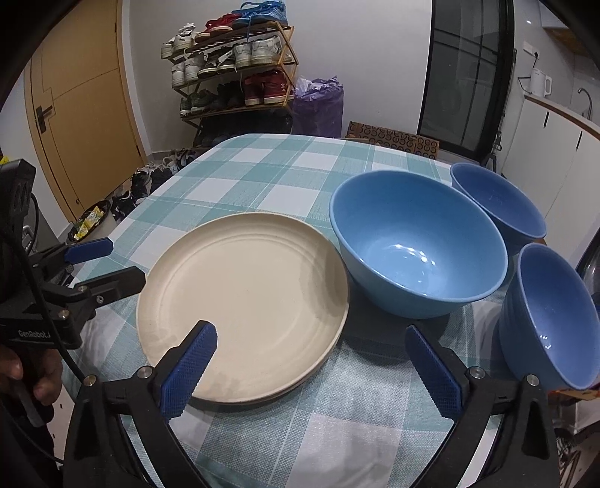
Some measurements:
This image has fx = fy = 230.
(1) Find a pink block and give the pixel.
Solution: not in view
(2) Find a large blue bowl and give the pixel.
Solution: (416,248)
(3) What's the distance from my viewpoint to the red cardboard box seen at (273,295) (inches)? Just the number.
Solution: can't see any red cardboard box
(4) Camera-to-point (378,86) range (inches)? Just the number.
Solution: 34
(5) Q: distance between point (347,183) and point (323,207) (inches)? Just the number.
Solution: 5
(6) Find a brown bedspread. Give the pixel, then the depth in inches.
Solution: can't see any brown bedspread
